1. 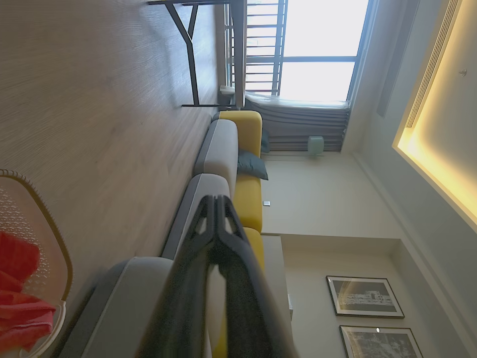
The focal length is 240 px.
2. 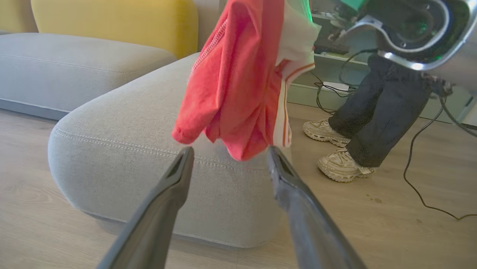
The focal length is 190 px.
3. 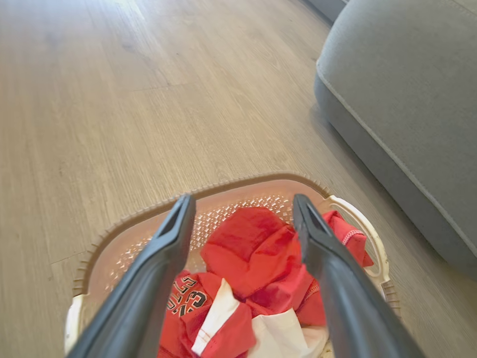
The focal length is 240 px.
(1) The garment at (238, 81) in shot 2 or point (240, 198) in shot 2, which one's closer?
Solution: The garment at (238, 81) in shot 2
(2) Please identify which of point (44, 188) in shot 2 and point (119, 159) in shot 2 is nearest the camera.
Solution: Point (119, 159) in shot 2
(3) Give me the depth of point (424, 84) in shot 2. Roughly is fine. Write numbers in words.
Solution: Two feet
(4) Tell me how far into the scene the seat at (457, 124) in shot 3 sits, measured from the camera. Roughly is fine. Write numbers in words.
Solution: One foot
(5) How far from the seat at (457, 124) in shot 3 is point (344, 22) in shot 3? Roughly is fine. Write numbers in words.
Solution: One foot
